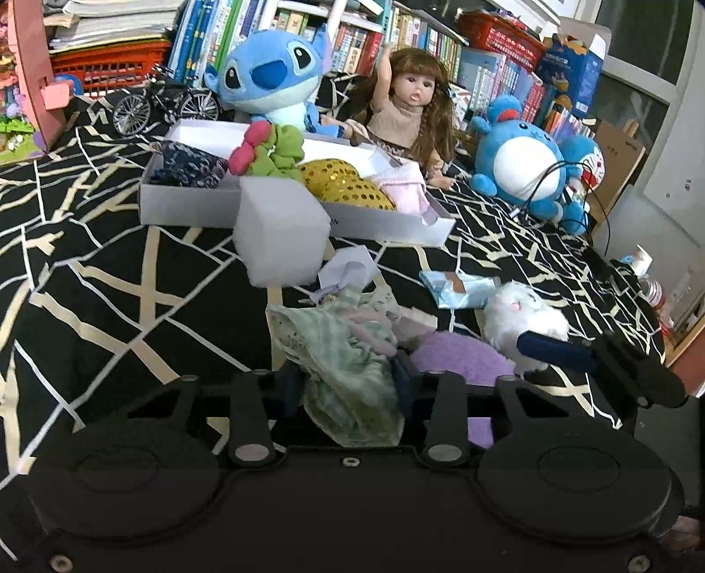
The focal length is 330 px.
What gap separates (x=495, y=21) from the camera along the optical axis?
0.547 metres

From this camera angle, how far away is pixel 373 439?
0.399 ft

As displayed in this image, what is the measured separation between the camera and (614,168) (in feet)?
2.237

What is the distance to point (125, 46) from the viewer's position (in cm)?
30.3

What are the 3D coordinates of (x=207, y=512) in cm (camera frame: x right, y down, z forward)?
(-2.3, 3.8, 4.0)

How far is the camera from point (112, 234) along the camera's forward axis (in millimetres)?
206

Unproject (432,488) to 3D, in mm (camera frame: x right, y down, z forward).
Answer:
(14, 36, 47)

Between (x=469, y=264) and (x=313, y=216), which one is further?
(x=469, y=264)

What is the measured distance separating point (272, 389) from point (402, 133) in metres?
0.531

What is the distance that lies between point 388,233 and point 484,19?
69.2cm

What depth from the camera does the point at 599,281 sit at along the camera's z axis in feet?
1.621

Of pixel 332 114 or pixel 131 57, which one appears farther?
pixel 332 114

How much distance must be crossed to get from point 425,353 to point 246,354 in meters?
0.102

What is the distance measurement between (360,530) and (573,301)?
44.8cm

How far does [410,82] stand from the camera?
46.5cm

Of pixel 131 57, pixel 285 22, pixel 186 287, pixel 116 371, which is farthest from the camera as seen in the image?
pixel 285 22

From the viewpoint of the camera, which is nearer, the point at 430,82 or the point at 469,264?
the point at 469,264

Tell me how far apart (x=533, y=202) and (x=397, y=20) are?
47.1 centimetres

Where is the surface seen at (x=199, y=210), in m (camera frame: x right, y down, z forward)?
(-0.120, -0.054, 0.239)

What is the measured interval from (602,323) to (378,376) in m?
0.407

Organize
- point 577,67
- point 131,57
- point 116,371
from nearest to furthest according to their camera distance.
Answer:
point 116,371, point 131,57, point 577,67

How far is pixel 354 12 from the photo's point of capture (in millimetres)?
456

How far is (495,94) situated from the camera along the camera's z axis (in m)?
0.652
